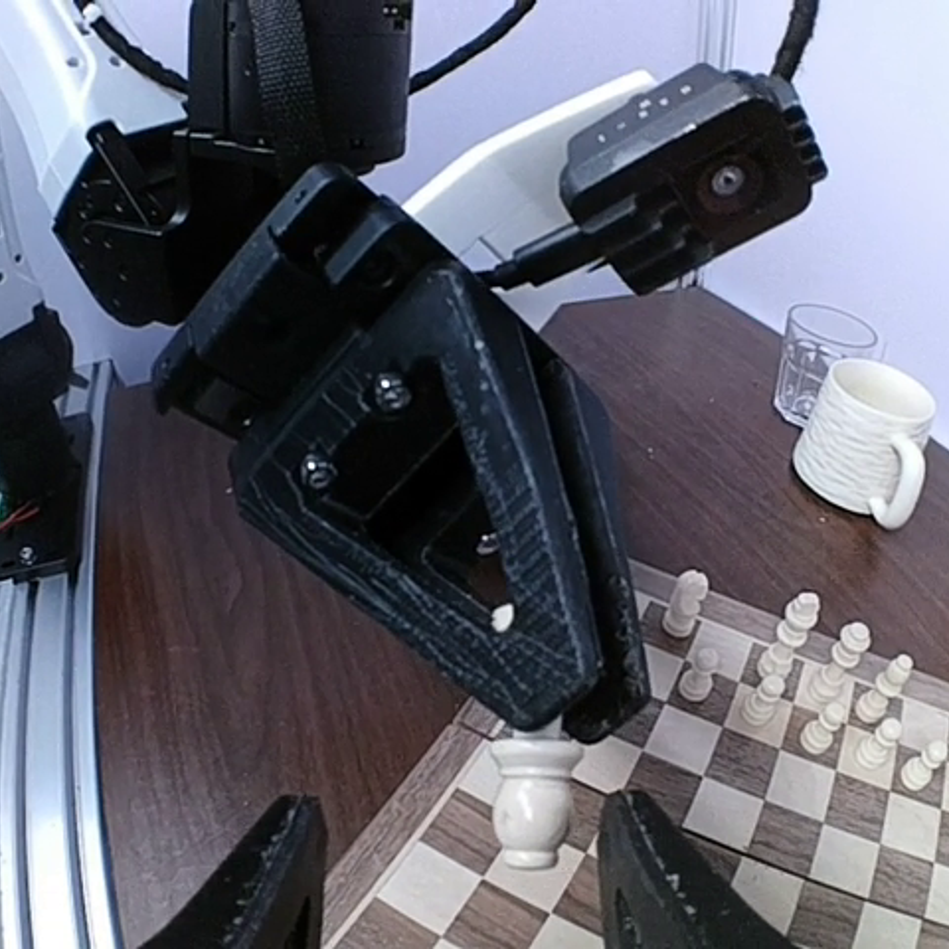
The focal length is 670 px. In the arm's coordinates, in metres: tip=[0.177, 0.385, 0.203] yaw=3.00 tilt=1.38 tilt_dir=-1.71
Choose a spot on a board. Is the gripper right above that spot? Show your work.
Board: pixel (698, 811)
Where the gripper would land: below the picture
Offset right in the picture: about 0.101 m
Offset up in the picture: about 0.077 m
Picture right, in the arm's axes = (cos(yaw), sin(yaw)) = (cos(3.00), sin(3.00)) = (-0.990, 0.141)
Picture up, in the arm's axes = (-sin(yaw), cos(yaw)) = (-0.141, -0.990)
Move = offset right * picture right + offset up * picture up = 0.101 * (-0.990, 0.141) + 0.077 * (-0.141, -0.990) = (-0.111, -0.062) m
New position = tip + move = (0.177, 0.385) + (-0.111, -0.062) = (0.066, 0.323) m
Distance to move = sqrt((-0.111)^2 + (-0.062)^2) = 0.127 m
Lined up (within 0.02 m)? 0.127 >= 0.02, so no
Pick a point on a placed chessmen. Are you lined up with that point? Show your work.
Placed chessmen: pixel (819, 683)
Where the gripper would land: below the picture
Offset right in the picture: about 0.177 m
Offset up in the picture: about 0.132 m
Picture right, in the arm's axes = (cos(yaw), sin(yaw)) = (cos(3.00), sin(3.00)) = (-0.990, 0.141)
Picture up, in the arm's axes = (-sin(yaw), cos(yaw)) = (-0.141, -0.990)
Move = offset right * picture right + offset up * picture up = 0.177 * (-0.990, 0.141) + 0.132 * (-0.141, -0.990) = (-0.194, -0.106) m
New position = tip + move = (0.177, 0.385) + (-0.194, -0.106) = (-0.017, 0.279) m
Distance to move = sqrt((-0.194)^2 + (-0.106)^2) = 0.221 m
Lined up (within 0.02 m)? 0.221 >= 0.02, so no
